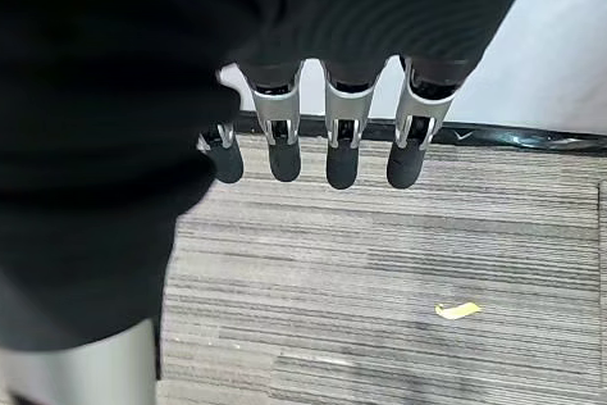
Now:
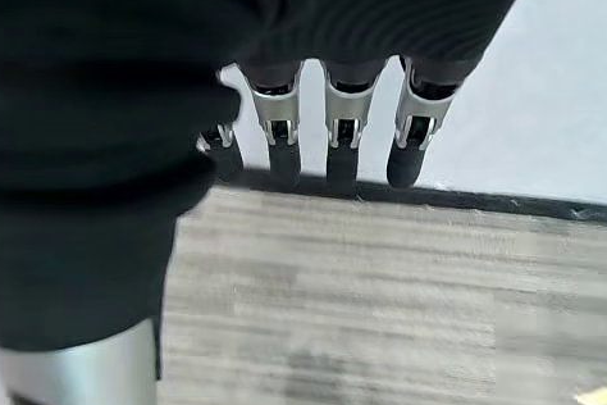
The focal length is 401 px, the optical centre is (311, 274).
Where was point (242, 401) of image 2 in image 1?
hidden
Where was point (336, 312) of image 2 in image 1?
[223, 235]
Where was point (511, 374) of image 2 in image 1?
[379, 291]
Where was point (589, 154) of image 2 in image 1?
hidden
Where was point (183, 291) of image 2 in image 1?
hidden
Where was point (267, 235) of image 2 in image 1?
hidden
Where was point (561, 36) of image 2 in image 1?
out of view
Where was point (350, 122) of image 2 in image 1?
on the gripper
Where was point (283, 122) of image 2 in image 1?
on the gripper
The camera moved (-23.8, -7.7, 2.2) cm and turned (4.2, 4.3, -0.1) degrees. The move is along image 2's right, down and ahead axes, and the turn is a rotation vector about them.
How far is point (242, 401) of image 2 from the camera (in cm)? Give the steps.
Match in image 1: hidden, so can't triangulate
Depth ~ 61.3 cm
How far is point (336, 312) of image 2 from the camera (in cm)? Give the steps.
Match in image 1: (223, 235)
Lens distortion: small
Without the rotation = (223, 235) rotated by (-4.2, -4.3, 0.1) degrees = (191, 264)
Shift in x = 191 - 336 = -145 px
Pixels from centre = 191 - 311 = -120 px
Depth = (focal length * move right - pixels from centre * move ahead) / shift = (401 * (-23.8) - (-120) * 2.2) / (-145) = (-9543.8 - (-264)) / (-145) = -9279.8 / (-145) = 64.0 cm
